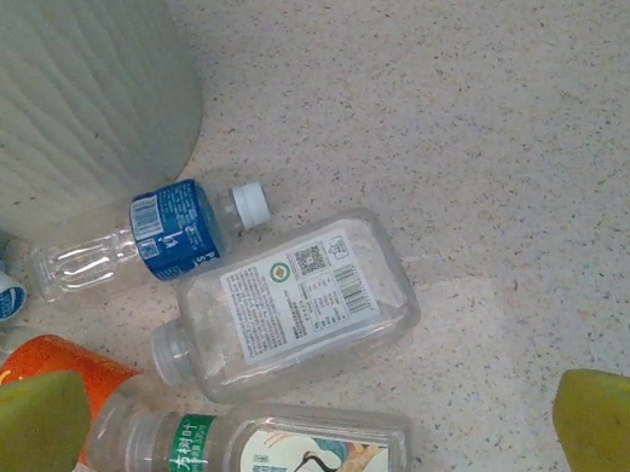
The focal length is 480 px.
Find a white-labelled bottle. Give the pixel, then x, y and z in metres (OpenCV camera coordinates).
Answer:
[292, 306], at (-0.014, 0.042, 0.288)

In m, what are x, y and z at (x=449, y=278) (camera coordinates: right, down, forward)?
(0.094, 0.030, 0.335)

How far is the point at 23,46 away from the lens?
21.4 centimetres

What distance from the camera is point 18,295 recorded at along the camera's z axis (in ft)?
1.102

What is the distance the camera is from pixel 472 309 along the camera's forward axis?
32.5cm

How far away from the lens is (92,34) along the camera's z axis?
24.5 centimetres

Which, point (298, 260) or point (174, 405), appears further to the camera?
point (174, 405)

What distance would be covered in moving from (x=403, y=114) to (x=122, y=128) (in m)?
0.218

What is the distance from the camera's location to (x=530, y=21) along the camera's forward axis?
41.1 centimetres

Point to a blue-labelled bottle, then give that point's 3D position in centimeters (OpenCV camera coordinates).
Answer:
[172, 242], at (-9.2, 0.4, 30.5)

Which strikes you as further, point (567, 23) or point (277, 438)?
point (567, 23)

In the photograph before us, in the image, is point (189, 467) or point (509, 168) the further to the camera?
point (509, 168)

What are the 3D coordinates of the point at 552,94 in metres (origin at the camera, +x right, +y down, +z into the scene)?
(0.193, -0.115, 0.380)

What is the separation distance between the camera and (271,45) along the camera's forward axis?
1.415 feet

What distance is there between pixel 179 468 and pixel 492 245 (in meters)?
0.248

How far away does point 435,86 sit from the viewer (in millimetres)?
395

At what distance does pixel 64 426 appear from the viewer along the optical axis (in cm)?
8.6

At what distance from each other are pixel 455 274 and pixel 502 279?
32 mm

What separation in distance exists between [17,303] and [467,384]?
31.7cm
